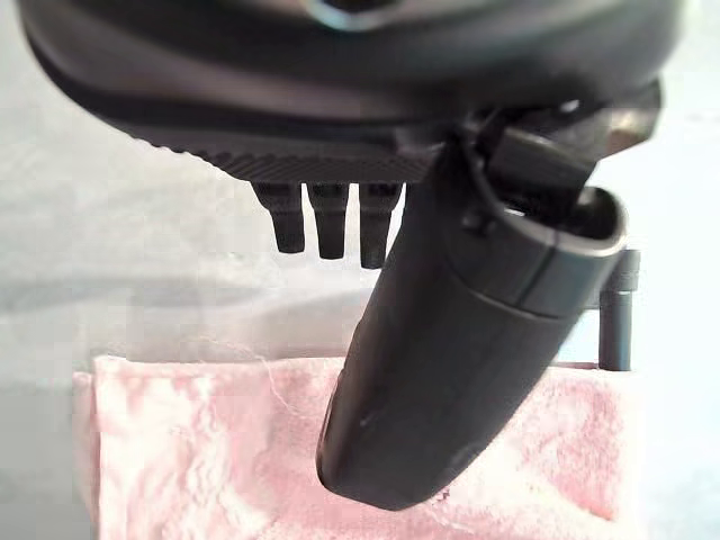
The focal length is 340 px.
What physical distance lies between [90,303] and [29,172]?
0.421ft

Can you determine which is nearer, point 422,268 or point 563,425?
point 422,268

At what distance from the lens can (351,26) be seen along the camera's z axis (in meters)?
0.04

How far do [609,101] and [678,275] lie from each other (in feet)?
0.79

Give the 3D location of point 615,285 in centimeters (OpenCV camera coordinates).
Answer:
(11.7, 0.2, 15.5)

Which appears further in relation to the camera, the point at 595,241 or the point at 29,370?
the point at 29,370

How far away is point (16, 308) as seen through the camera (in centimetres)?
23.8

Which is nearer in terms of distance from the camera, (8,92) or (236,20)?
(236,20)

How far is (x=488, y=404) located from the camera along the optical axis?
6.6 cm

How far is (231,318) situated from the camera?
0.23 meters

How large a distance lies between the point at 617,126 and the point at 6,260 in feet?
1.30

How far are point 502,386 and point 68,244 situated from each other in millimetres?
332

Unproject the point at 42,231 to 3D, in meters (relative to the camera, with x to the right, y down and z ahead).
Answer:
(-0.255, -0.040, 0.270)

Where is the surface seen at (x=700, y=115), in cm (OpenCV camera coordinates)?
(21.1, -10.3, 20.8)

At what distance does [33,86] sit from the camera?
26.2 cm

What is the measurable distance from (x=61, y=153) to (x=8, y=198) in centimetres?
6.3

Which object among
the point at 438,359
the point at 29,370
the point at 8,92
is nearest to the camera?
the point at 438,359

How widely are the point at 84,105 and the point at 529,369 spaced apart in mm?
94

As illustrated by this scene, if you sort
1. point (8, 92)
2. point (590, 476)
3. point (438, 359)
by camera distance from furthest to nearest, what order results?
1. point (8, 92)
2. point (590, 476)
3. point (438, 359)

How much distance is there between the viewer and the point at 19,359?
0.21m

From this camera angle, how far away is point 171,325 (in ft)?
0.76

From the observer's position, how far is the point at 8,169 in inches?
10.64

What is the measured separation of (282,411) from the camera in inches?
7.44
